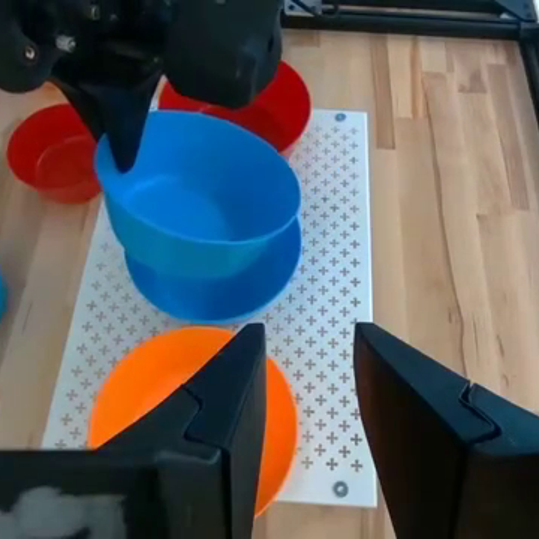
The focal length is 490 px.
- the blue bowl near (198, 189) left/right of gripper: Left.
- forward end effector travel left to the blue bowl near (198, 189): 0.238 m.
